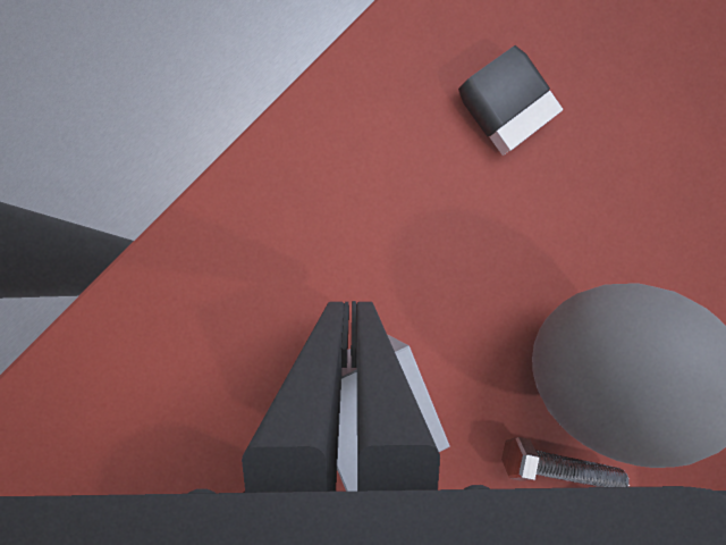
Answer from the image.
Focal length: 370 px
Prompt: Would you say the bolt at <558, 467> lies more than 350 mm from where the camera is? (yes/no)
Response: No.

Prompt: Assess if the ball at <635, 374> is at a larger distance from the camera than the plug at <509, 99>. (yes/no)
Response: No.

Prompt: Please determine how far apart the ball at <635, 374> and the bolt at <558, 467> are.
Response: 68 mm.

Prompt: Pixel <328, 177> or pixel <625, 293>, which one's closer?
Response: Pixel <625, 293>.

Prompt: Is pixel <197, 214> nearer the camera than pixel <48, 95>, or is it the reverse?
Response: Pixel <197, 214>.

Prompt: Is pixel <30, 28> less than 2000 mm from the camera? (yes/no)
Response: Yes.

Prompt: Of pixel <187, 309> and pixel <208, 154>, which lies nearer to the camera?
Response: Pixel <187, 309>.

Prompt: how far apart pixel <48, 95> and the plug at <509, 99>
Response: 892 mm.

